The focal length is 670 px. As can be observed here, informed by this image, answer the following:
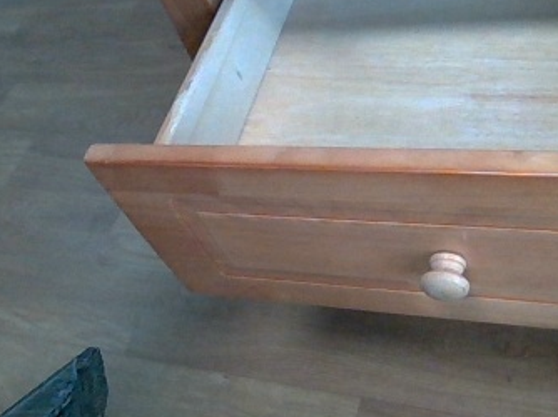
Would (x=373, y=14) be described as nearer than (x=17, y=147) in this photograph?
Yes

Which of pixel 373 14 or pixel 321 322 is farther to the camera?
pixel 321 322

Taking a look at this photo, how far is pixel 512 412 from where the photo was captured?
0.604 metres

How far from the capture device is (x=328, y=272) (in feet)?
1.251

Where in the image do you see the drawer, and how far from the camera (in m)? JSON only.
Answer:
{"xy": [478, 261], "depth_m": 0.328}

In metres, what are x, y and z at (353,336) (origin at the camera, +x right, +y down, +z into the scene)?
(0.079, 0.135, 0.699)

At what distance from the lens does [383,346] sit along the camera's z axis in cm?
68.3

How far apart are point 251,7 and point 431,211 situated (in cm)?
25.3

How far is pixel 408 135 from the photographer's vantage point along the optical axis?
0.439 meters

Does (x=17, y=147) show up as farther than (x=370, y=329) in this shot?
Yes

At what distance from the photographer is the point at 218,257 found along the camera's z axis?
401 mm

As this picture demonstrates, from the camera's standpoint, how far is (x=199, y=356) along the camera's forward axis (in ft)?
2.433

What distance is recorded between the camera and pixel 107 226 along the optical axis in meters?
0.902

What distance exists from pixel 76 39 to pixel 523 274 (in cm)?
103.2

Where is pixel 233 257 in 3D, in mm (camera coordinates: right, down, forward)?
(-27, 29, 396)

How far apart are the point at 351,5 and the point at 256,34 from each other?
0.090 m

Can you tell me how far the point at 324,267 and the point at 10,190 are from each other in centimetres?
75.2

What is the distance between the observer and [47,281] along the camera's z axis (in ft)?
2.871
